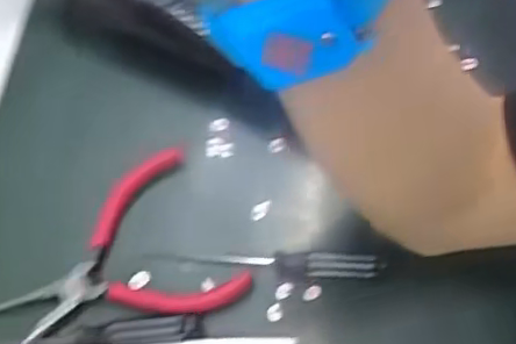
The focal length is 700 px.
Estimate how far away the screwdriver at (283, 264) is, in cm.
35.5
